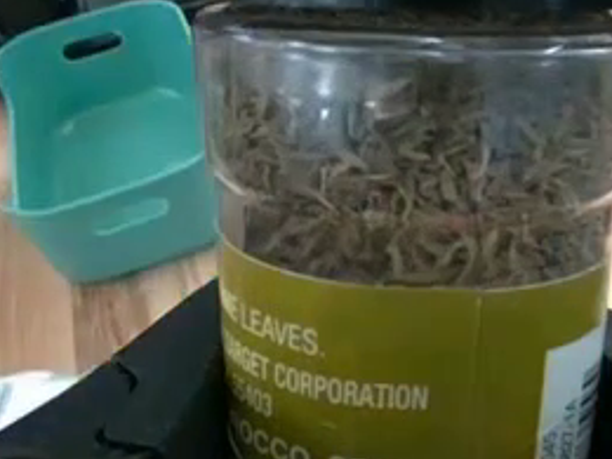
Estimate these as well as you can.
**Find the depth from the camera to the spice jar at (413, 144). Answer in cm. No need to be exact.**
6

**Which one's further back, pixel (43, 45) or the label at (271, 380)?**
pixel (43, 45)

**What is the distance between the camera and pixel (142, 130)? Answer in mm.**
437

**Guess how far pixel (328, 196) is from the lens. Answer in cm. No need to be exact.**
6

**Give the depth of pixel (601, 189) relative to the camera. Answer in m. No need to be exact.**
0.06

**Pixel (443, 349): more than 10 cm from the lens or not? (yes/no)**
no

